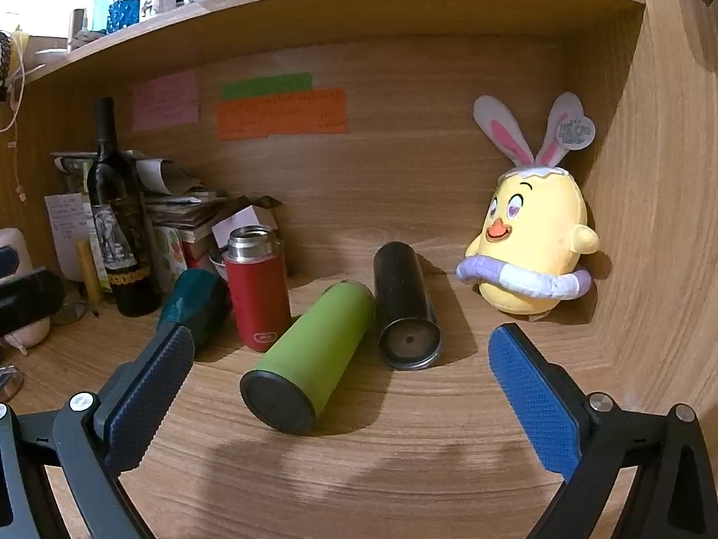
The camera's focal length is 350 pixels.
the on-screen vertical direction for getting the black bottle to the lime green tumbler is down
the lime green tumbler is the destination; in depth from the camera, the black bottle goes closer
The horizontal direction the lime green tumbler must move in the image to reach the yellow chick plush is right.
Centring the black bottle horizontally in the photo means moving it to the right.
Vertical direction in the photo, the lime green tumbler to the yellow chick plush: up.
